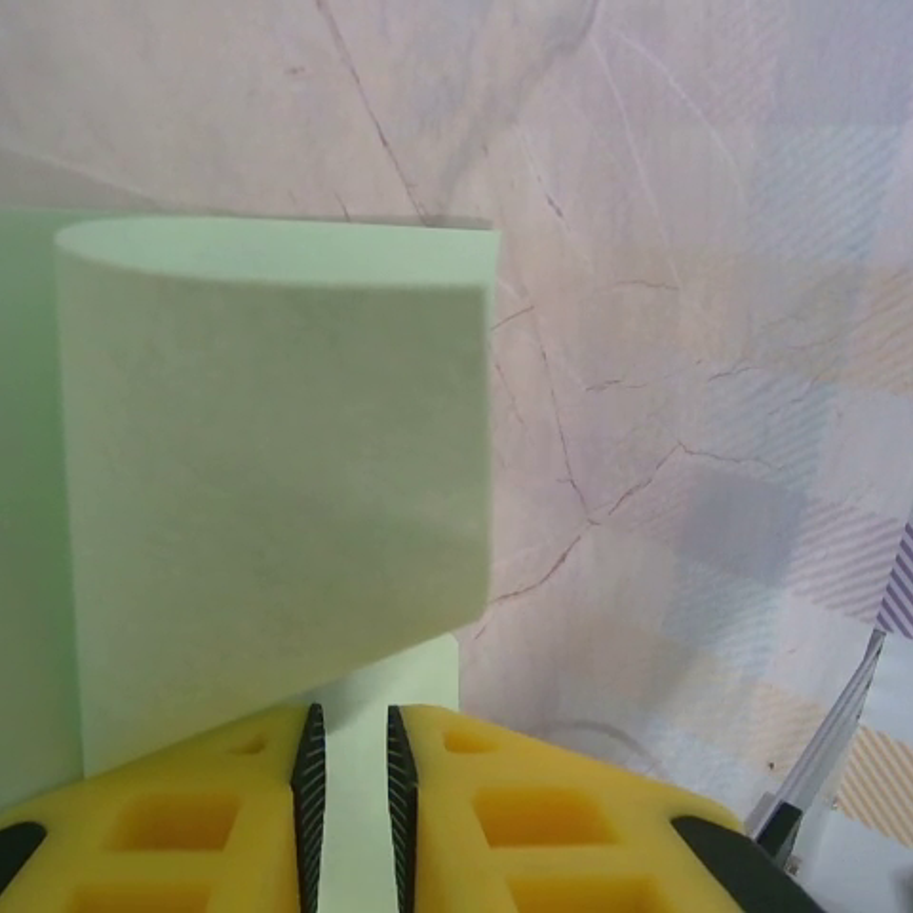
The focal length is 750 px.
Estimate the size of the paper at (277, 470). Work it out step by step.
Actual size ~ 5.2 cm
Endpoints: (277, 223), (277, 699)
Size in pixels = 699 - 223 = 476 px
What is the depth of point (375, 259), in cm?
7.9
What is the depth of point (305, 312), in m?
0.074
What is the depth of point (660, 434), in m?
0.149
